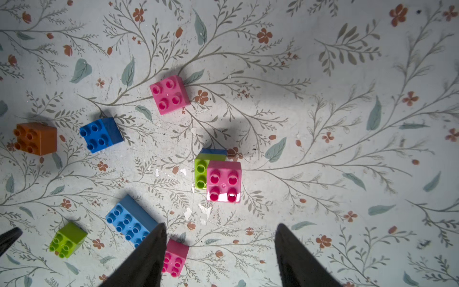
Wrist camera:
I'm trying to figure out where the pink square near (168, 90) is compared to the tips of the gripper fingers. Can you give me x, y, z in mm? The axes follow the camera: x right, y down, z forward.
(-59, -101, 76)
